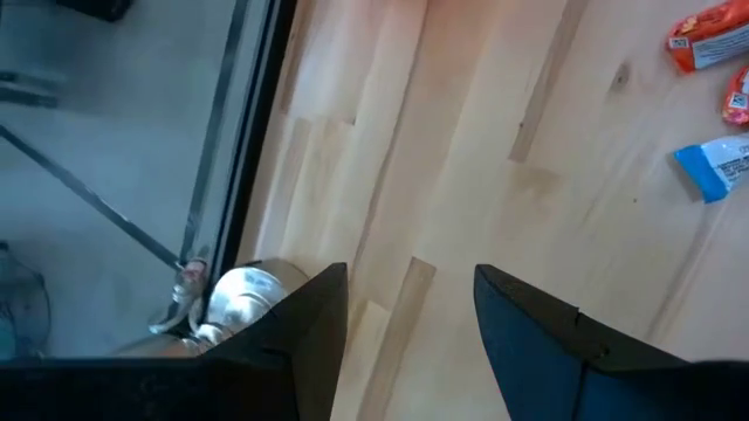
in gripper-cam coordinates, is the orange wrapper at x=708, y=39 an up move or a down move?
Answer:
up
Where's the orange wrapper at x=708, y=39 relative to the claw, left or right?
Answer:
right
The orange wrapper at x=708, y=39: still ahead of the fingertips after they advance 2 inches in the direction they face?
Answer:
yes
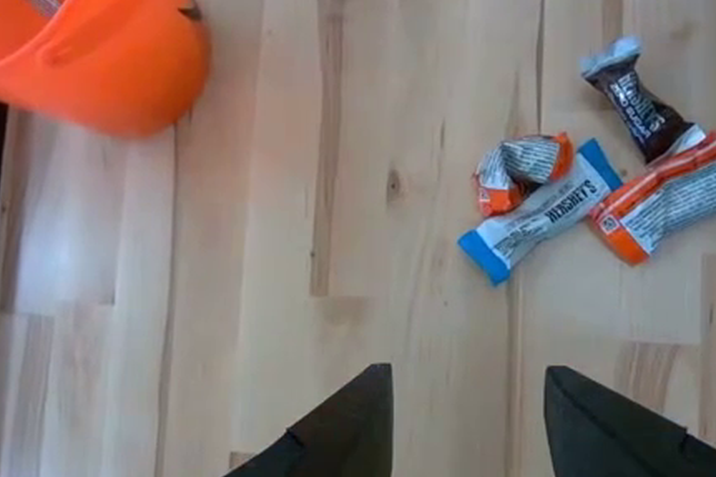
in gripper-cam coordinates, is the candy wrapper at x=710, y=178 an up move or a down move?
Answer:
up
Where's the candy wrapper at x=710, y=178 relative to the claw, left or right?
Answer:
right
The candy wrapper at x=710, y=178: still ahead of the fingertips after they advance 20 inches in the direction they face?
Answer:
no
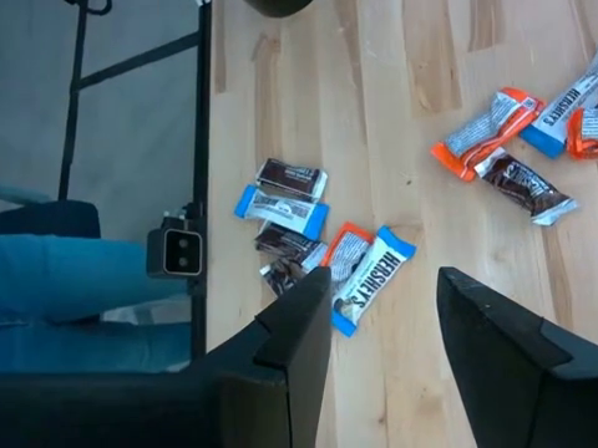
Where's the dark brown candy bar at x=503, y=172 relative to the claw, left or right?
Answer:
right
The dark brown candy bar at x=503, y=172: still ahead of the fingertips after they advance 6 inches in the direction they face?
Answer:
yes
